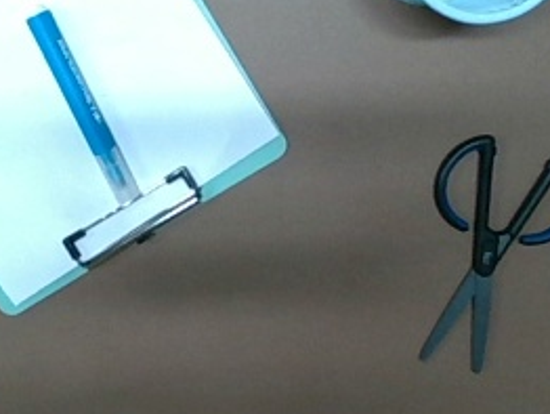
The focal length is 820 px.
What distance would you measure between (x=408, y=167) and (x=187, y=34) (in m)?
0.165

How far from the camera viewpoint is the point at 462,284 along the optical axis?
558 mm

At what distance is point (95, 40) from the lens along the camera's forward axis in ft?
1.626

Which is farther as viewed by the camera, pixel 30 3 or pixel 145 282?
pixel 145 282

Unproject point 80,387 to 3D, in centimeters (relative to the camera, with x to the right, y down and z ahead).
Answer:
(-13.6, 12.6, 55.7)

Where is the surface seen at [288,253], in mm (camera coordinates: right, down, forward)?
(8, 31, 544)

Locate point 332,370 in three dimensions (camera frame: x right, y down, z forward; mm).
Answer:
(39, 114, 568)

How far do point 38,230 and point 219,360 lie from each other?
0.152 metres

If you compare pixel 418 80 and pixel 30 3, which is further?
pixel 418 80

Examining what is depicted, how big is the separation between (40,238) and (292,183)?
169 millimetres

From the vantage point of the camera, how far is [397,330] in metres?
0.565

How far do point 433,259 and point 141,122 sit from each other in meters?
0.213

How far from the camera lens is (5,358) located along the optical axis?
0.546 m

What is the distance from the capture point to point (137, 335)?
0.550m

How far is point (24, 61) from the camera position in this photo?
495mm

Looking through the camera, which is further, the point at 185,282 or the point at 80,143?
the point at 185,282

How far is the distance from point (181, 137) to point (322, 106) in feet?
0.299

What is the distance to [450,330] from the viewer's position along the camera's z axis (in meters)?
0.567

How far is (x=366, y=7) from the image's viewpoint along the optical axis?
50.7cm

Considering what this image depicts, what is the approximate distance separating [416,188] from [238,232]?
0.120 m

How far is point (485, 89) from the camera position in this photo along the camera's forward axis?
1.727 feet
